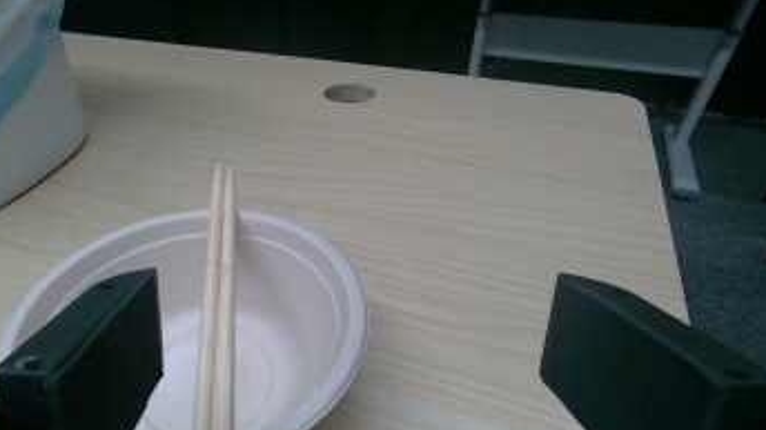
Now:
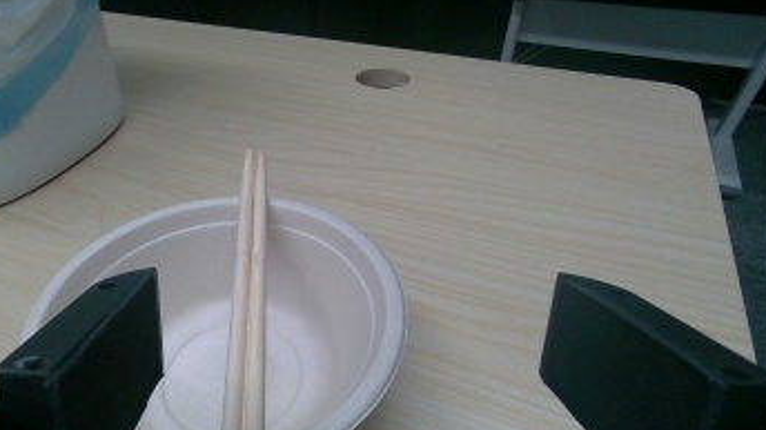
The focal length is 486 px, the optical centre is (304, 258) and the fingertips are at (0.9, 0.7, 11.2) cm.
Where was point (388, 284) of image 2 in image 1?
[351, 287]
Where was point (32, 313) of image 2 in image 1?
[6, 329]
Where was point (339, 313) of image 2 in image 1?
[307, 317]
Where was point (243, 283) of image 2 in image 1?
[213, 291]
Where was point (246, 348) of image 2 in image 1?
[215, 352]
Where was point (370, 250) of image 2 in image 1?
[335, 257]
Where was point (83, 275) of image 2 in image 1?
[57, 290]
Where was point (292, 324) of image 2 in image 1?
[263, 330]
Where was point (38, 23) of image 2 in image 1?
out of view
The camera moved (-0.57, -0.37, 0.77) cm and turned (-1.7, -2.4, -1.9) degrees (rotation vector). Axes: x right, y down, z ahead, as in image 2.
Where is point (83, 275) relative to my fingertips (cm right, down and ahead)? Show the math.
Same point in image 1: (57, 290)
Lens distortion: small
Without the rotation = (57, 290) rotated by (1.7, 2.4, 1.9) degrees = (82, 267)
Shift in y = 267 − 275 = -8 px, too small to triangulate
Estimated depth ≈ 18.9 cm
Right of the camera = (x − centre x) × depth / focal length = (83 − 304) × 18.9 / 486 = -8.6 cm
Down from the camera = (y − centre y) × depth / focal length = (275 − 258) × 18.9 / 486 = 0.7 cm
From the fingertips = (right, down, depth) − fingertips = (-8.6, 0.7, 18.9) − (0.9, 0.7, 11.2) = (-9.5, 0.0, 7.7) cm
Between the fingers? no
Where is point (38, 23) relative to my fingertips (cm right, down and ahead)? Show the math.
Same point in image 1: out of view, so can't triangulate
Estimated depth ≈ 23.4 cm
Right of the camera = (x − centre x) × depth / focal length = (38 − 304) × 23.4 / 486 = -12.8 cm
Down from the camera = (y − centre y) × depth / focal length = (23 − 258) × 23.4 / 486 = -11.3 cm
From the fingertips = (right, down, depth) − fingertips = (-12.8, -11.3, 23.4) − (0.9, 0.7, 11.2) = (-13.7, -12.0, 12.2) cm
Between the fingers? no
